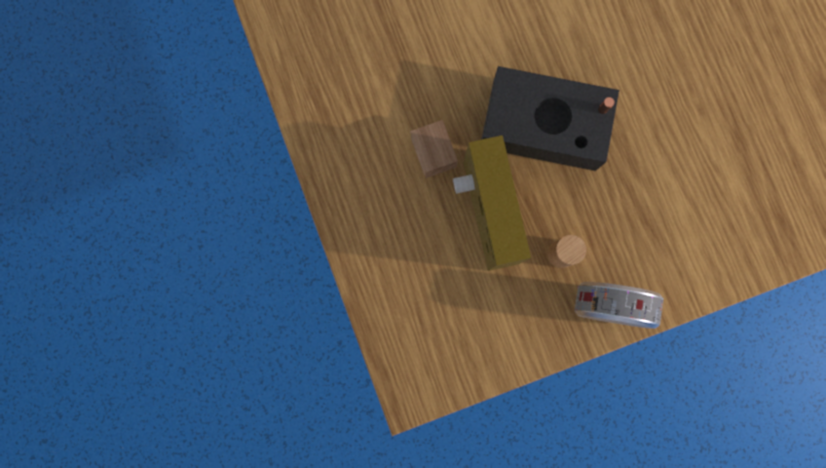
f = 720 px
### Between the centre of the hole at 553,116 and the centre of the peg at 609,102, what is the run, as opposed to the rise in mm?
53

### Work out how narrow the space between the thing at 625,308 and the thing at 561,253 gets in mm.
20

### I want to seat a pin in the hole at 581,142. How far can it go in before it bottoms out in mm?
27

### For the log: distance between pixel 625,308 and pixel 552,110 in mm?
229

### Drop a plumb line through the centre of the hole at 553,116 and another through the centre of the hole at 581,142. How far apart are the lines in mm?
40

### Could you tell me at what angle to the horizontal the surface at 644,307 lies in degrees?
20

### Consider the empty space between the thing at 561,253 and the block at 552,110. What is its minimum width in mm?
83

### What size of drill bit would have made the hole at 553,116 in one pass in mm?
40

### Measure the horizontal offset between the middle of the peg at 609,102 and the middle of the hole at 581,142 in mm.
42

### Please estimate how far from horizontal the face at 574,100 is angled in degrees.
1

